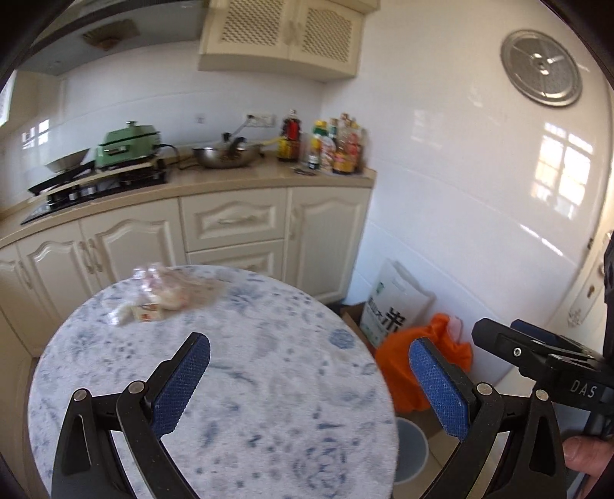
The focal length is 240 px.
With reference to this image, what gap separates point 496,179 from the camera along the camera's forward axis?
1.799 feet

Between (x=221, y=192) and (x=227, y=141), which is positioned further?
(x=227, y=141)

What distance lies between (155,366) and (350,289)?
1.19m

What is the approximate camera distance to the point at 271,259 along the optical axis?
3.439 ft

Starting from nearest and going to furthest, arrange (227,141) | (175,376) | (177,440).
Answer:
(175,376) → (177,440) → (227,141)

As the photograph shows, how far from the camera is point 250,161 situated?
1002mm

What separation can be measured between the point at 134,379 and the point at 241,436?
0.564 ft

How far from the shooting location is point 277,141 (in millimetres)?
1050

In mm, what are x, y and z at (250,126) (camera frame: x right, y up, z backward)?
(-318, 704, -1220)

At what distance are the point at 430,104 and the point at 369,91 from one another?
376 mm

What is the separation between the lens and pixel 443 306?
30.99 inches

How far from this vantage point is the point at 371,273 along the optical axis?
118.3cm

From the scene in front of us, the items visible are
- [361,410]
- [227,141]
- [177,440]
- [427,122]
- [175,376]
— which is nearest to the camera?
[175,376]

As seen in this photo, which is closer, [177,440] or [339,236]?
[177,440]

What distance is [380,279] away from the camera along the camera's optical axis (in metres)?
0.96

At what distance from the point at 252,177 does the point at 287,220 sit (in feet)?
0.77

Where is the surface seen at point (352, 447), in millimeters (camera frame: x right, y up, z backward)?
(53, -225, -203)

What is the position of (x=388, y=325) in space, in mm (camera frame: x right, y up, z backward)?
(330, -304, -899)

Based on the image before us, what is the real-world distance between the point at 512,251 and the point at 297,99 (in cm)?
133.5

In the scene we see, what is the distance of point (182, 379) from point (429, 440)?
1.08 meters

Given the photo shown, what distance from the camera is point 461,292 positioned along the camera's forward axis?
0.71 metres

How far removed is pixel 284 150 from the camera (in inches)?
47.28
